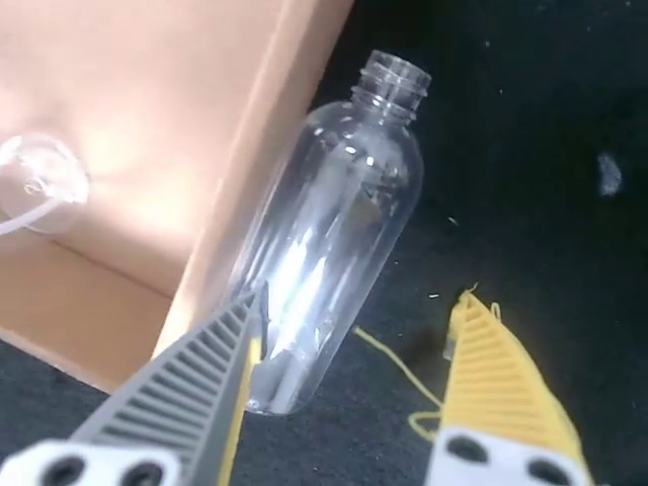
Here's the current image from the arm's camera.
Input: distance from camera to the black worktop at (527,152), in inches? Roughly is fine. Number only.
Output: 6
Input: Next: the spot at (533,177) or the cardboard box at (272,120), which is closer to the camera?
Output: cardboard box at (272,120)
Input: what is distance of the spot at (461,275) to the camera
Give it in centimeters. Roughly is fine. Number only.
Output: 16
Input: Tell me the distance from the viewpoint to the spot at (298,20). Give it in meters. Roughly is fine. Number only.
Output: 0.10
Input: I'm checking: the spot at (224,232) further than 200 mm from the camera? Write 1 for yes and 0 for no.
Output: 0
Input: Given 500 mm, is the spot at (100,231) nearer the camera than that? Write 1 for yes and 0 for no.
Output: 1
